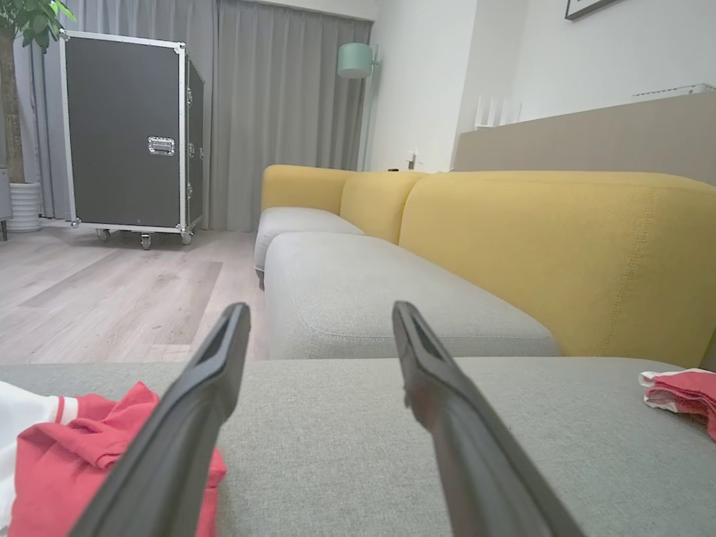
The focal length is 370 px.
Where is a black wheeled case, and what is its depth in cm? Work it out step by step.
Location: (127, 134)
Edges: (132, 37), (132, 231)
Span in the image = 231 - 37 = 194 px
True span: about 116.2 cm
Distance from the camera = focal length * true span / span in the image = 370 * 116.2 / 194 = 221.6 cm
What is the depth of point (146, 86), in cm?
219.4
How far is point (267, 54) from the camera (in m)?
3.246
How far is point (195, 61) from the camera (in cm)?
314.6
